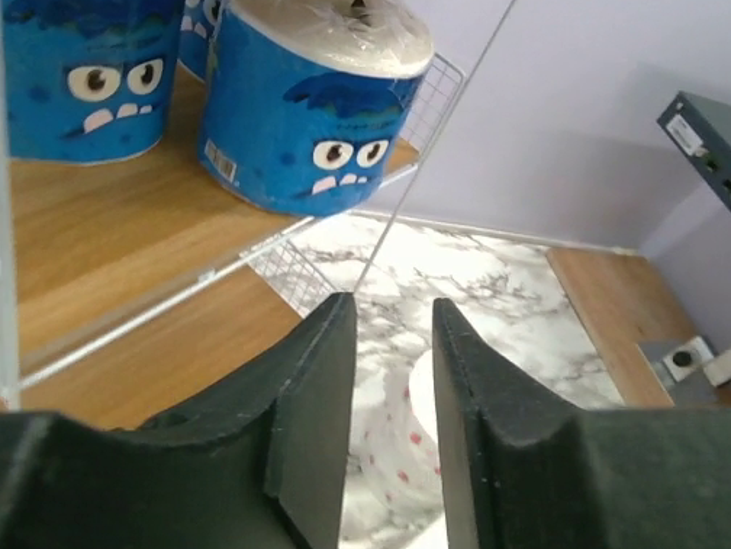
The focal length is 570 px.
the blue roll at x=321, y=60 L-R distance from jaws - 3.4 centimetres to the left
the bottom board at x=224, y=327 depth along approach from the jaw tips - 20.0 centimetres
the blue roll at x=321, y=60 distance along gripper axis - 14.8 centimetres
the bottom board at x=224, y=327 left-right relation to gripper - left
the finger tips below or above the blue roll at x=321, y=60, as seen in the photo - below
